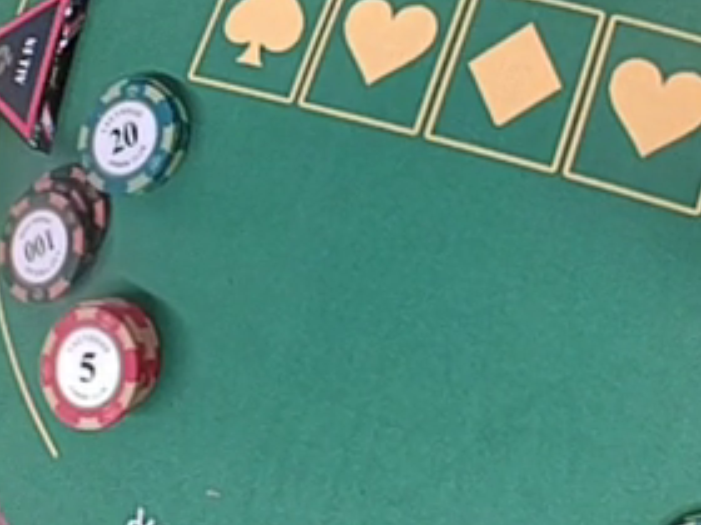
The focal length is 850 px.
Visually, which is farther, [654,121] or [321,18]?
[321,18]

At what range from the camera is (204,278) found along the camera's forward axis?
0.281m

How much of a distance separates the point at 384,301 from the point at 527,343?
0.150 ft

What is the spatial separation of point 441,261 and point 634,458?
0.082 metres

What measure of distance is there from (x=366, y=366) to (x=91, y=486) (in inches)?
4.36

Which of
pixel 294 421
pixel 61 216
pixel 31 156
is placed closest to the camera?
pixel 294 421

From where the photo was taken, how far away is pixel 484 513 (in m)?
0.241

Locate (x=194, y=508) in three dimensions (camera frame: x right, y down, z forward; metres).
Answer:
(-0.053, 0.081, 0.271)

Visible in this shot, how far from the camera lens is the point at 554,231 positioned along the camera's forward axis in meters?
0.247

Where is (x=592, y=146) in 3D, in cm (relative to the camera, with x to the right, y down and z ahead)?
(7.2, -3.5, 24.7)

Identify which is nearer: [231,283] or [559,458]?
[559,458]

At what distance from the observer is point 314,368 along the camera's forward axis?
0.265m

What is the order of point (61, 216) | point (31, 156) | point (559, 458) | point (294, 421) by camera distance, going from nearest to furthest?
point (559, 458)
point (294, 421)
point (61, 216)
point (31, 156)

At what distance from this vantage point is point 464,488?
0.244 meters

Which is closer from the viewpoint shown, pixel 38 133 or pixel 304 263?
pixel 304 263

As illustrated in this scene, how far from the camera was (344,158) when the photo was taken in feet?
0.892

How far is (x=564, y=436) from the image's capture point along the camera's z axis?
0.779ft

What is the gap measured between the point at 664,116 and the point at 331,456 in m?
0.146

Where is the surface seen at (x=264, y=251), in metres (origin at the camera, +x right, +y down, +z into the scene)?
(-0.028, -0.004, 0.276)

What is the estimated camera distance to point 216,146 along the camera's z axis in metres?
0.287

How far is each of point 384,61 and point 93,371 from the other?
13.8cm

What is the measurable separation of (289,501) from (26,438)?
0.108m

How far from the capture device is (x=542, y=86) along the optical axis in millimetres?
255
